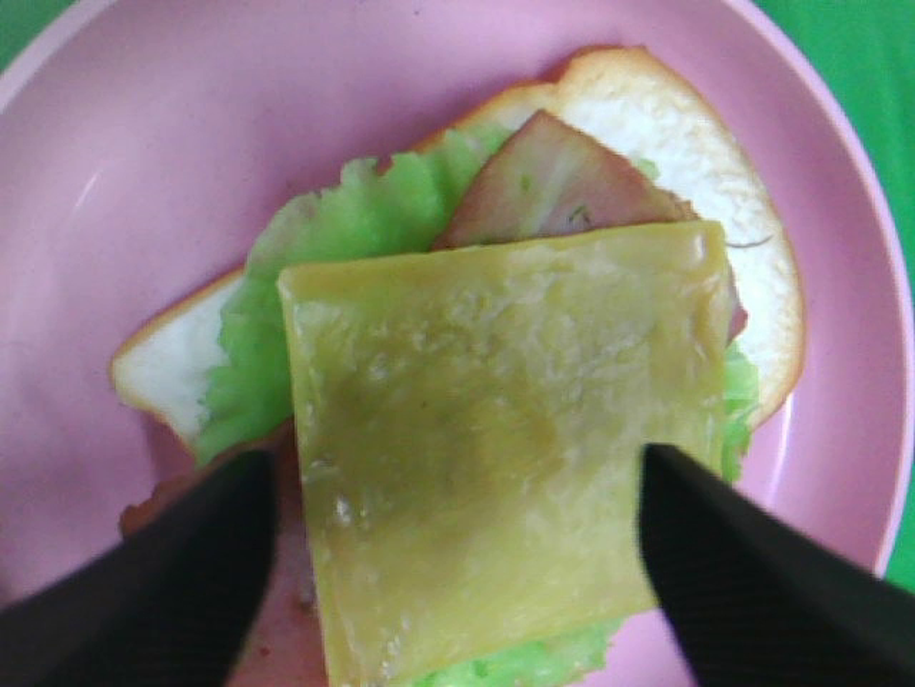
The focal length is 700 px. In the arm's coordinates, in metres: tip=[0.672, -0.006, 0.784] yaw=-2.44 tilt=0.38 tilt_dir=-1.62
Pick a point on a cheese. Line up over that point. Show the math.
Cheese: pixel (501, 445)
Going straight down, the gripper lands at: (442, 483)
Gap right in the image ≈ 0.012 m
Gap up in the image ≈ 0.006 m
Image right, in the arm's axes = (cos(yaw), sin(yaw)) = (cos(-2.44), sin(-2.44)) = (-0.764, -0.645)
Image up, in the arm's axes = (-sin(yaw), cos(yaw)) = (0.645, -0.764)
Move = gap right × image right + gap up × image up = 0.012 × (-0.764, -0.645) + 0.006 × (0.645, -0.764) = (-0.005, -0.012) m
Target = tip + move = (0.672, -0.006) + (-0.005, -0.012) = (0.667, -0.018) m
Distance to move = √((-0.005)² + (-0.012)²) = 0.013 m
Lined up before moving (within 0.02 m)? 0.013 < 0.02, so yes
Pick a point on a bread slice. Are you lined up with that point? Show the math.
Bread slice: pixel (644, 116)
Going straight down, the gripper lands at: (442, 483)
Gap right in the image ≈ 0.047 m
Gap up in the image ≈ 0.071 m
Image right, in the arm's axes = (cos(yaw), sin(yaw)) = (cos(-2.44), sin(-2.44)) = (-0.764, -0.645)
Image up, in the arm's axes = (-sin(yaw), cos(yaw)) = (0.645, -0.764)
Move = gap right × image right + gap up × image up = 0.047 × (-0.764, -0.645) + 0.071 × (0.645, -0.764) = (0.010, -0.085) m
Target = tip + move = (0.672, -0.006) + (0.010, -0.085) = (0.682, -0.091) m
Distance to move = √(0.010² + (-0.085)²) = 0.086 m
Lined up (within 0.02 m)? 0.086 ≥ 0.02, so no
